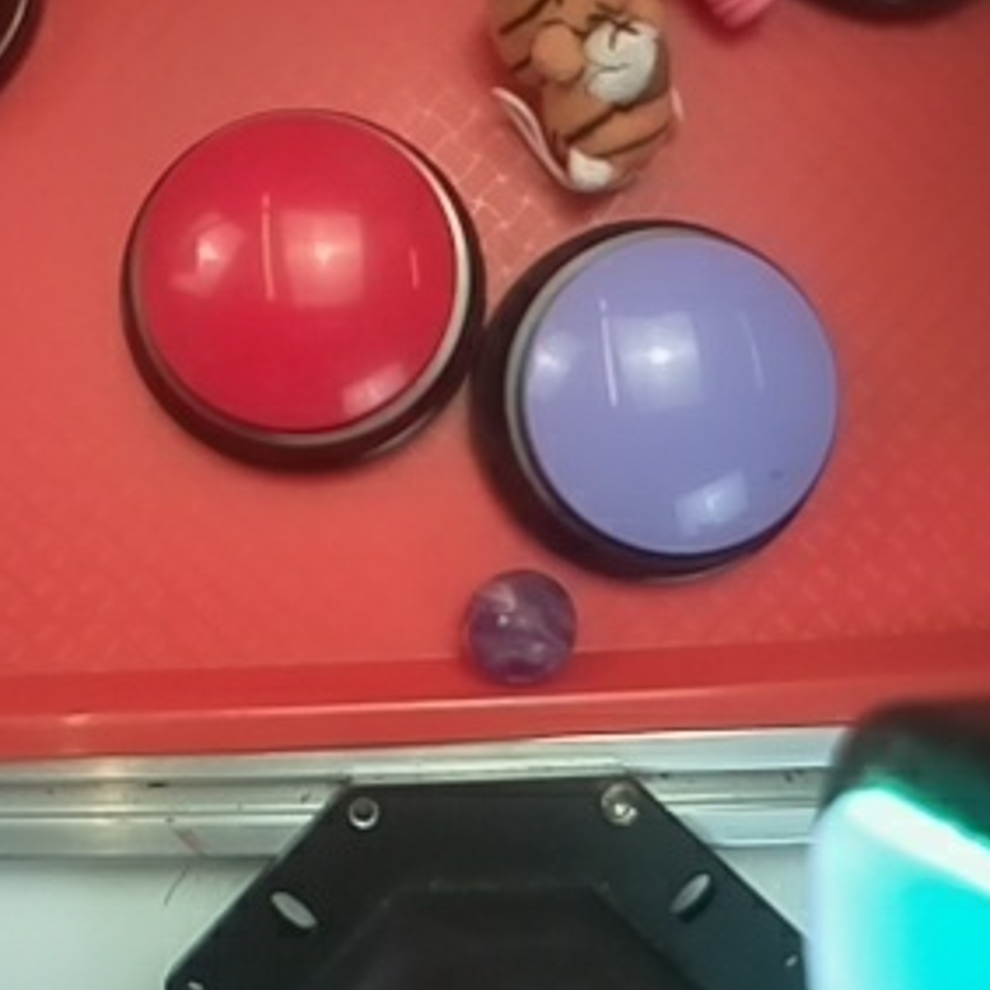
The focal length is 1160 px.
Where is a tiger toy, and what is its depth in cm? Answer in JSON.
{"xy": [571, 8], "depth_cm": 26.0}
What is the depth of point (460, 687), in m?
0.277
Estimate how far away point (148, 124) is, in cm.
29.1
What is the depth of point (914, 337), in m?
0.292
